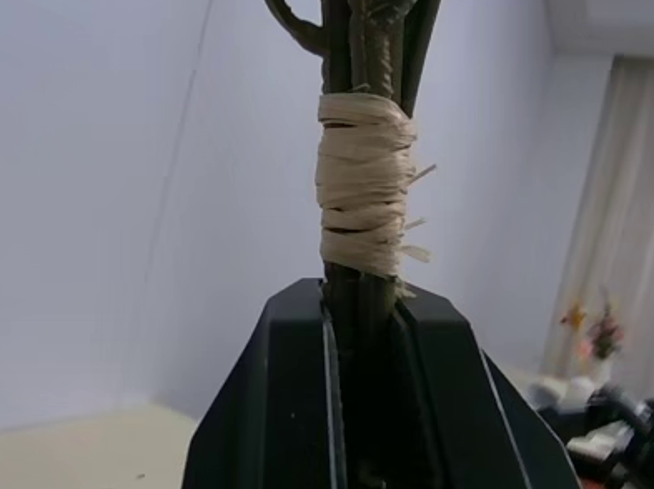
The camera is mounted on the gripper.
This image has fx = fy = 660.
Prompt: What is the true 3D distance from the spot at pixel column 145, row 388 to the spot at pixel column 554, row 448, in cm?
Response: 83.8

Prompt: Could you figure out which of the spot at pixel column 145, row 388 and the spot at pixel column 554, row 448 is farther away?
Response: spot at pixel column 145, row 388

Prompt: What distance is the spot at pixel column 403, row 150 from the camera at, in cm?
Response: 8.3

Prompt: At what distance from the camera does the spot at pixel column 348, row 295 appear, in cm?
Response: 8.4

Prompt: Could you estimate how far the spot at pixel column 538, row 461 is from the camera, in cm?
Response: 6.2

